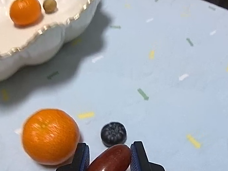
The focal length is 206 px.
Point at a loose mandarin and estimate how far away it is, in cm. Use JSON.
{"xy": [50, 136], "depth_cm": 13.9}
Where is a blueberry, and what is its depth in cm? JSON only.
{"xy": [113, 133], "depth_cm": 16.3}
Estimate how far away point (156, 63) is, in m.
0.23
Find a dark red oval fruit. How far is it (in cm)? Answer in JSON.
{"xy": [108, 168], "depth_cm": 10.5}
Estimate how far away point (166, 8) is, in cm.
30.3
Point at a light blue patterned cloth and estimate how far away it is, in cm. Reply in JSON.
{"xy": [189, 72], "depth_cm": 21.6}
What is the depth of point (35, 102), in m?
0.20
